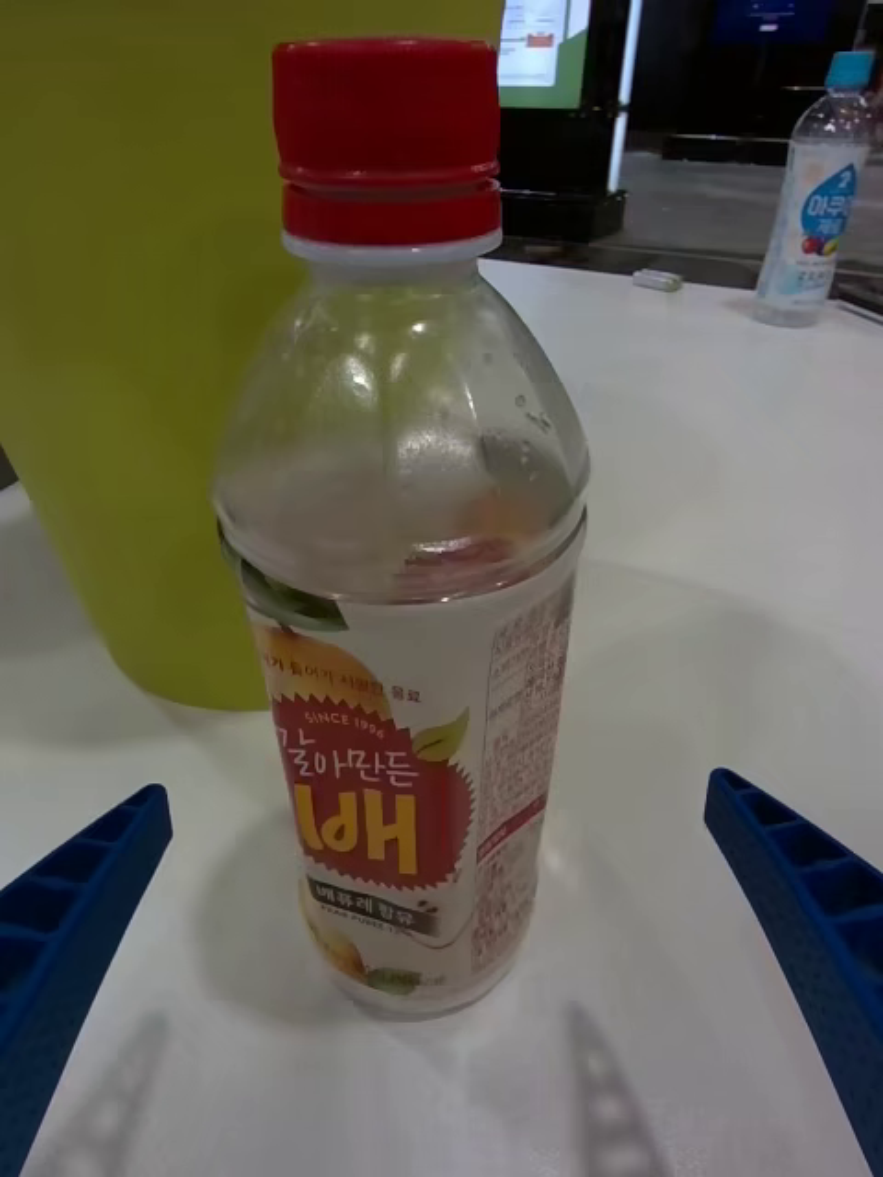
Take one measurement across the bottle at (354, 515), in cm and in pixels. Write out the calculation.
Real span ≈ 6.3 cm
Edges: (215, 496), (579, 546)
Span in pixels = √((579 - 215)² + (546 - 496)²) = 367 px
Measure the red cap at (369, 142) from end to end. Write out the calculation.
Real span ≈ 2.9 cm
Edges: (278, 144), (496, 140)
Span in pixels = √((496 - 278)² + (144 - 140)²) = 218 px
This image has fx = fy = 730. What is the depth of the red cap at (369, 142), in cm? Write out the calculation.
Depth = focal length · real span / span in pixels = 730 · 2.9 / 218 = 9.7 cm
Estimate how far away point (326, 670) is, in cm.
12.6
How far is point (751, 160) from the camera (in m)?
4.827
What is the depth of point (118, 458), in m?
0.210
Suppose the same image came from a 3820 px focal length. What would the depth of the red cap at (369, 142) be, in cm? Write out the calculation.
Depth = focal length · real span / span in pixels = 3820 · 2.9 / 218 = 50.8 cm
